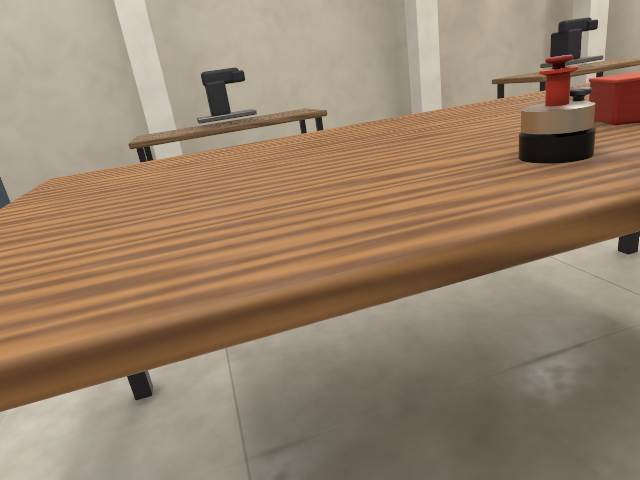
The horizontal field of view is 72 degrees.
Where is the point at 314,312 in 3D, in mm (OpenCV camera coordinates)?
(-5, 69, 417)

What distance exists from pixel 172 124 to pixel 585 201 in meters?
4.721

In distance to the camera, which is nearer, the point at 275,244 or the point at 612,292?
the point at 275,244

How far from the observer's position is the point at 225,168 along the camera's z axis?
108.0cm

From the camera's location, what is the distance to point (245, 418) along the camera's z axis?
1400mm

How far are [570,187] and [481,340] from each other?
1.167 m

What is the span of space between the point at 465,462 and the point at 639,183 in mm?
878

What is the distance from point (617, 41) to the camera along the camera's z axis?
591.7cm

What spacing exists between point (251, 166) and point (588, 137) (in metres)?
0.691

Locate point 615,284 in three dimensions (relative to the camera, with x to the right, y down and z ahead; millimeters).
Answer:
(1236, 186, 1839)

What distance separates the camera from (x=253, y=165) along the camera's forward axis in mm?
1064

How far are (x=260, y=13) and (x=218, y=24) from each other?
505 millimetres

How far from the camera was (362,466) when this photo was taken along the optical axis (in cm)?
116.7

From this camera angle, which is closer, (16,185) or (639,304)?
(639,304)

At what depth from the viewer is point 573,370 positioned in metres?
1.395

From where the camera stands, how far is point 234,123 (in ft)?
12.154

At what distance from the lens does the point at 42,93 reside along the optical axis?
4.710 metres

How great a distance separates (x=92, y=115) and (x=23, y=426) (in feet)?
13.889

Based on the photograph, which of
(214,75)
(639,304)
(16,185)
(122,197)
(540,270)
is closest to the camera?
(122,197)

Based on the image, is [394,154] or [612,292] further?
[612,292]

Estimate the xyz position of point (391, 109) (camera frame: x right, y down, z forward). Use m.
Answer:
(0.960, -1.751, 5.899)

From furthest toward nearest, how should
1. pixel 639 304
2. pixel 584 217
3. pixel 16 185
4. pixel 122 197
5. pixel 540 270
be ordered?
pixel 16 185 → pixel 540 270 → pixel 639 304 → pixel 122 197 → pixel 584 217

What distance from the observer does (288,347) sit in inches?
68.55
